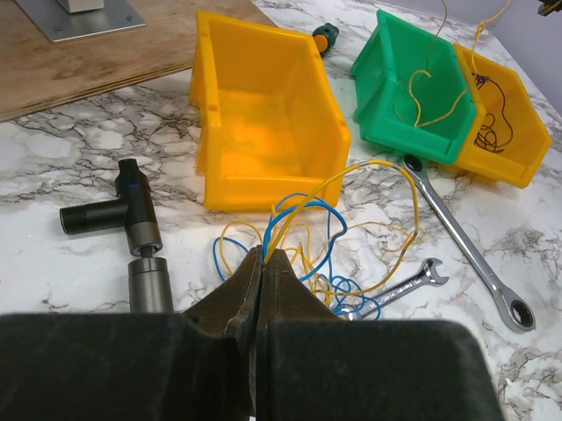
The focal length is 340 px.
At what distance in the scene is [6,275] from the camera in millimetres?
224

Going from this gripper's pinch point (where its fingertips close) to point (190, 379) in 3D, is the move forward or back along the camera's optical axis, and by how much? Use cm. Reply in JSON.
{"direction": "back", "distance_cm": 11.2}

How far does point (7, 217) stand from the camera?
0.793 feet

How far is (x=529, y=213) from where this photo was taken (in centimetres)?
47.0

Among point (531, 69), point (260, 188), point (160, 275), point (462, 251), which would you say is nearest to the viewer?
point (160, 275)

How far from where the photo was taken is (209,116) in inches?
9.91

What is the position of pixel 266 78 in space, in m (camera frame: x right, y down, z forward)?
(-0.019, -0.150, 0.377)

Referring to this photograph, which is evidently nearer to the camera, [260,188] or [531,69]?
[260,188]

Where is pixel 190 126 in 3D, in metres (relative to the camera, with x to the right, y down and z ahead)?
(-0.092, -0.087, 0.341)

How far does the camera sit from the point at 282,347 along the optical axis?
0.031 metres

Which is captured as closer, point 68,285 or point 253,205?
point 68,285

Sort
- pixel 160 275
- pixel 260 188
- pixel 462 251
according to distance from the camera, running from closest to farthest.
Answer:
pixel 160 275 < pixel 260 188 < pixel 462 251

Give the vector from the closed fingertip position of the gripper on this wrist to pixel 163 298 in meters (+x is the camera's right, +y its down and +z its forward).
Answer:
(-0.073, 0.037, 0.079)

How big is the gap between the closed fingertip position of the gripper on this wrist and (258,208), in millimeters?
144

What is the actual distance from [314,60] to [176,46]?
0.514 ft

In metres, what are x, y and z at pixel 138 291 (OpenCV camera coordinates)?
(-0.095, 0.051, 0.225)

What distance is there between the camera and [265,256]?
0.130m

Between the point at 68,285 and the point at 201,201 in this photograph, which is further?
the point at 201,201

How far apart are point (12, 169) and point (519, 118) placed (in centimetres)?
57.8

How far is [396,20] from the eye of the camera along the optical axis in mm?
437

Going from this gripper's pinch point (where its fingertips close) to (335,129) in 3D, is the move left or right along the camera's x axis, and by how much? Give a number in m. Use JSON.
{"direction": "right", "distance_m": 0.051}

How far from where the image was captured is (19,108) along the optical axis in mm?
277

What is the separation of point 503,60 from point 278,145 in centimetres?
65.2

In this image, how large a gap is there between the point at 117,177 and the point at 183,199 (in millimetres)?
56

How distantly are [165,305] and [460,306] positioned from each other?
0.284 m

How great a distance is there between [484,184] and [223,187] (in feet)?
1.239

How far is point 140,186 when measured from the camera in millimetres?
264
